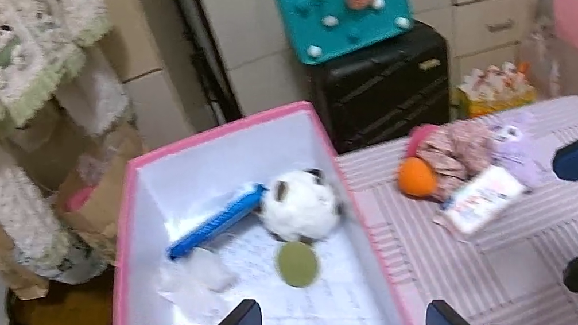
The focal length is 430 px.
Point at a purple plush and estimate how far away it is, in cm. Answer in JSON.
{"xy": [520, 150], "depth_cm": 44.5}
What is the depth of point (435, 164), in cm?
44.1
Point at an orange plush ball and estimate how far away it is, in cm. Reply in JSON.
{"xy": [416, 178], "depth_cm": 44.6}
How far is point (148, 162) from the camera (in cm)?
42.6
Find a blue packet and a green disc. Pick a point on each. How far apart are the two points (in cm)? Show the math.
Blue packet: pixel (216, 221), depth ≈ 40.7 cm
Green disc: pixel (297, 263), depth ≈ 39.9 cm
Offset across the image ≈ 8.9 cm
Depth offset = 40.7 − 39.9 = 0.8 cm
Distance = √(offset across the image² + depth offset²) = √(8.9² + 0.8²) = 8.9 cm
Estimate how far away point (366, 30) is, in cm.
95.2
